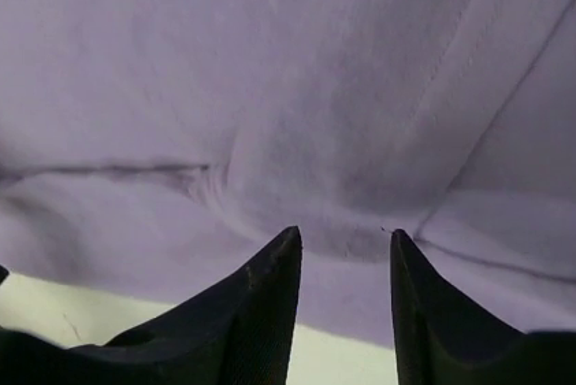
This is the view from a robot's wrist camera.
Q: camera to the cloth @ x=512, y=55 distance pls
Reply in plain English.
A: It's 127 mm away.
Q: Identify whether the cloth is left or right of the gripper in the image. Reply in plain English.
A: Hmm, right.
